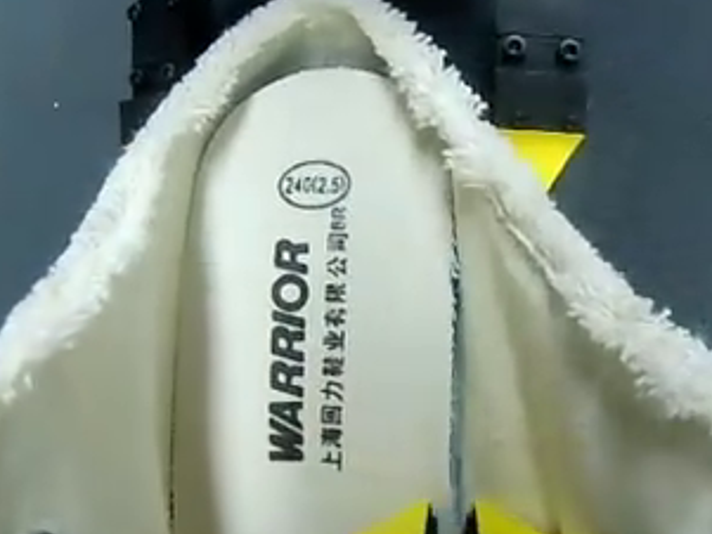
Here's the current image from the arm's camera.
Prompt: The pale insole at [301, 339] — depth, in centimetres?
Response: 10.7

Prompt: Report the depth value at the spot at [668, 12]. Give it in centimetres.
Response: 13.5

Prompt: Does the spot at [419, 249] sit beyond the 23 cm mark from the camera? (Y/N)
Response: N

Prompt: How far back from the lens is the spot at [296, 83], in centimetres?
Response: 11.6

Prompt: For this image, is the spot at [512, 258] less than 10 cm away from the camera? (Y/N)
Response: Y

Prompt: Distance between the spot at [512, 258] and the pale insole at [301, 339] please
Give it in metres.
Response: 0.048

